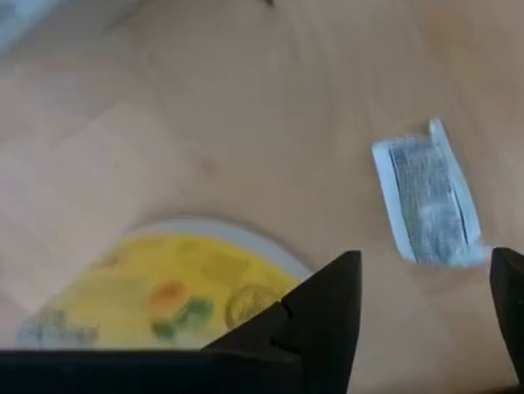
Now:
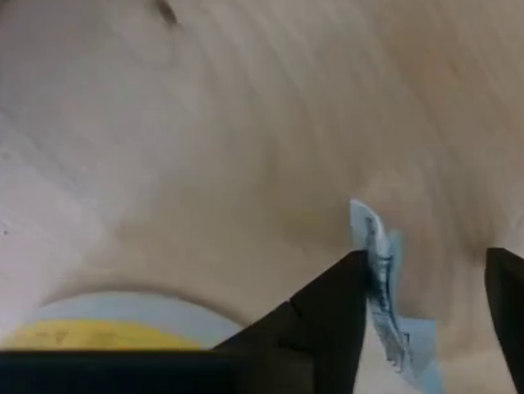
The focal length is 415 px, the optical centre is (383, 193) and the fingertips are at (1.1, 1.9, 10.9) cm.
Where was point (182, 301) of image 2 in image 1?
[248, 231]
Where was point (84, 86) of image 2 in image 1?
[200, 52]
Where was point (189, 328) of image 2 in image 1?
[259, 252]
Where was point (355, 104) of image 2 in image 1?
[396, 67]
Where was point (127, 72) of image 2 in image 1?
[233, 42]
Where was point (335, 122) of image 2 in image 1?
[380, 80]
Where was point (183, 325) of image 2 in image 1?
[252, 248]
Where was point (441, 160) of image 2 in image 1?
[456, 114]
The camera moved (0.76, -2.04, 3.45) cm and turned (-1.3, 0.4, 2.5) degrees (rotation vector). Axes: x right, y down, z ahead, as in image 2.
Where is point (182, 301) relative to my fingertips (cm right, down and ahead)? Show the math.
In image 1: (248, 231)
Lens distortion: small
Corrected for the turn = (248, 231) rotated by (1.3, -0.4, -2.5) degrees = (247, 228)
Parallax in y = 228 - 301 = -73 px
Pixels from centre = 228 - 193 = 35 px
Depth = (focal length * move down - pixels from centre * move ahead) / parallax = (415 * (-2.04) - 35 * 3.45) / (-73) = (-846.6 - 120.75) / (-73) = -967.35 / (-73) = 13.3 cm
Right of the camera = (x - centre x) * depth / focal length = (182 - 383) * 13.3 / 415 = -6.4 cm
Down from the camera = (y - centre y) * depth / focal length = (301 - 193) * 13.3 / 415 = 3.5 cm
Offset = (right, down, depth) - fingertips = (-6.4, 3.5, 13.3) - (1.1, 1.9, 10.9) = (-7.5, 1.6, 2.4) cm
Between the fingers? no
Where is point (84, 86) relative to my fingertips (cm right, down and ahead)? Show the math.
In image 1: (200, 52)
Lens distortion: small
Corrected for the turn = (200, 52) rotated by (1.3, -0.4, -2.5) degrees = (189, 49)
Parallax in x = 189 - 84 = 105 px
Pixels from centre = 189 - 383 = -194 px
Depth = (focal length * move right - pixels from centre * move ahead) / parallax = (415 * 0.76 - (-194) * 3.45) / 105 = (315.4 - (-669.3)) / 105 = 984.7 / 105 = 9.4 cm
Right of the camera = (x - centre x) * depth / focal length = (84 - 383) * 9.4 / 415 = -6.8 cm
Down from the camera = (y - centre y) * depth / focal length = (86 - 193) * 9.4 / 415 = -2.4 cm
Offset = (right, down, depth) - fingertips = (-6.8, -2.4, 9.4) - (1.1, 1.9, 10.9) = (-7.9, -4.3, -1.5) cm
Between the fingers? no
